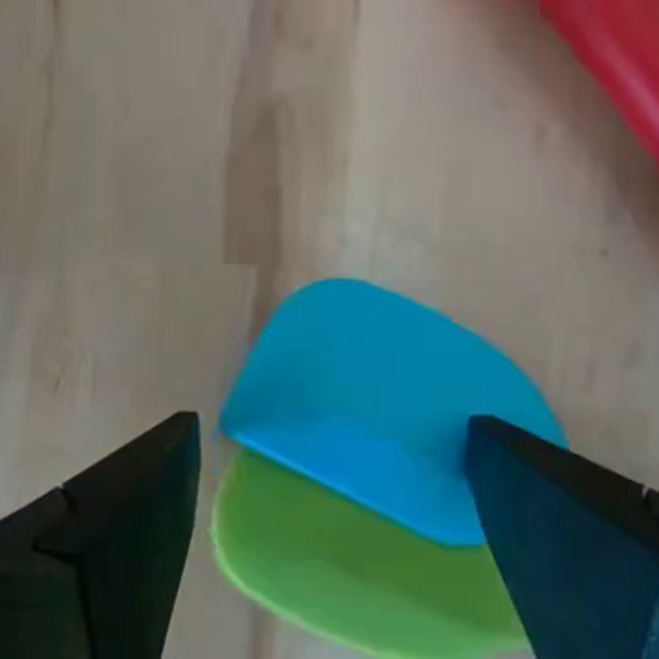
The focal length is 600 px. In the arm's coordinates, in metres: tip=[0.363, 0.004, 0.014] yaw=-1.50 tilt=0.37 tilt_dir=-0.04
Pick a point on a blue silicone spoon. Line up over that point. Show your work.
Blue silicone spoon: at (387, 412)
Going straight down, the gripper lands at: (336, 438)
Error right in the image ≈ 0.009 m
Error up in the image ≈ 0.005 m
Image right, in the arm's axes = (cos(yaw), sin(yaw)) = (cos(-1.50), sin(-1.50)) = (0.071, -0.997)
Image up, in the arm's axes = (-sin(yaw), cos(yaw)) = (0.997, 0.071)
Move = error right · image right + error up · image up = 0.009 · (0.071, -0.997) + 0.005 · (0.997, 0.071) = (0.006, -0.009) m
Goal = tip + move = (0.363, 0.004) + (0.006, -0.009) = (0.369, -0.005) m
Length of the move = √(0.006² + (-0.009)²) = 0.011 m
Lined up before moving (within 0.02 m)? 0.011 < 0.02, so yes
